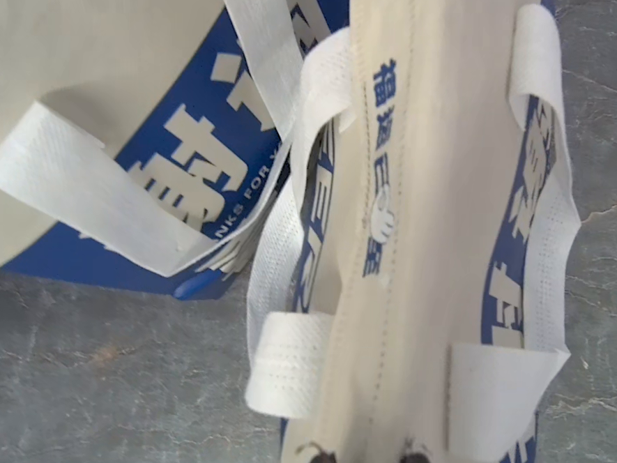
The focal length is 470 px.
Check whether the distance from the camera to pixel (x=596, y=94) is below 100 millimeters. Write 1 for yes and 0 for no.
0

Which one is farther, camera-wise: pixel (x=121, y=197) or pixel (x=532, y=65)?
pixel (x=121, y=197)

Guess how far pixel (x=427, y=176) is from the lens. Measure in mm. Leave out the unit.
88

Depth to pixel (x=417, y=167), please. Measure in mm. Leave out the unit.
89

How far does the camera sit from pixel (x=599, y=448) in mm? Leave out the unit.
290

